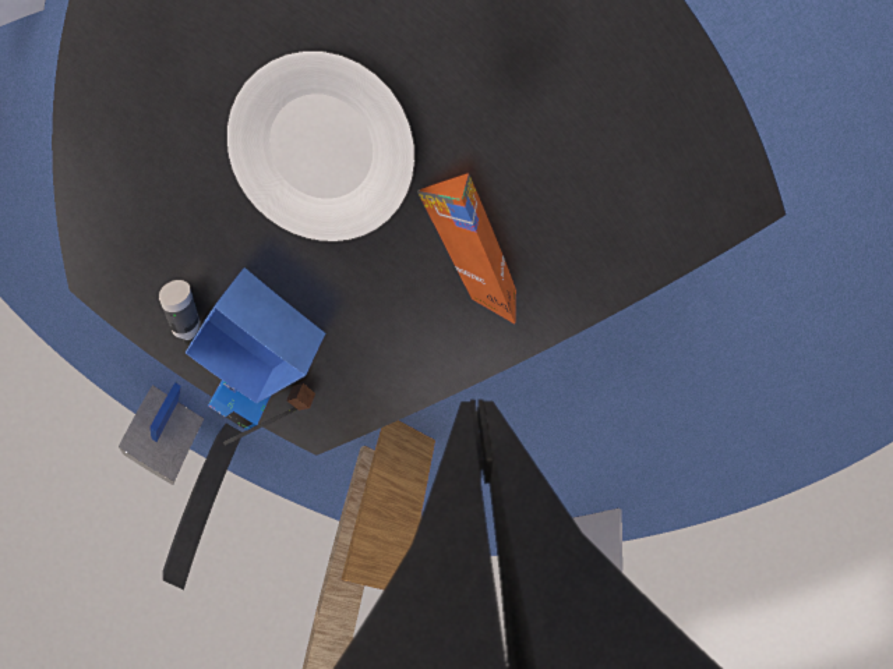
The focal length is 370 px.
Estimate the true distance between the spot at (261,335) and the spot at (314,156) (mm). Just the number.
222
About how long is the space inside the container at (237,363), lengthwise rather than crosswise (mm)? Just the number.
169
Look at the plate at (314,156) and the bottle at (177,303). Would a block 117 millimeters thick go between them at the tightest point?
yes
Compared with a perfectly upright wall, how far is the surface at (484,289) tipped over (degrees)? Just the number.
44
